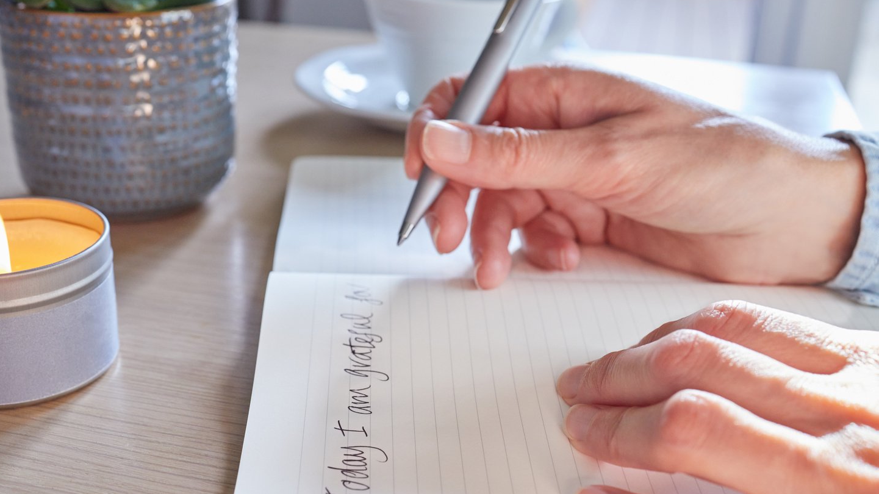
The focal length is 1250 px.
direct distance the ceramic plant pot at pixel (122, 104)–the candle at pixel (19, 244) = 90 mm
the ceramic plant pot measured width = 88 mm
